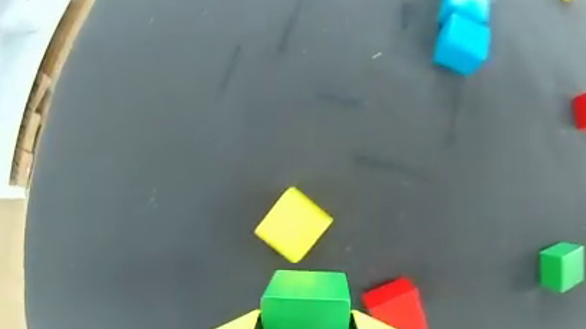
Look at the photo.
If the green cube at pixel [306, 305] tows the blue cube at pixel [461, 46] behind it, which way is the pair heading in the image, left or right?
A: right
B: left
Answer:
B
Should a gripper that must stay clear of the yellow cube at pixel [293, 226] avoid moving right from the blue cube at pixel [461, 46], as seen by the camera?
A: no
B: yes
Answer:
A
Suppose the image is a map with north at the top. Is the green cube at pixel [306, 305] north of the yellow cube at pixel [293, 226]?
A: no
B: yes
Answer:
A
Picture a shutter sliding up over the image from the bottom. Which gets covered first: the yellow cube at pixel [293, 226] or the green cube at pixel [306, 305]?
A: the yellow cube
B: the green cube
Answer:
B
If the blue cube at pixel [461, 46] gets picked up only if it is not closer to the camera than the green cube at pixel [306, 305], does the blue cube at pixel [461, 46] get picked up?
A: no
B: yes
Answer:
B
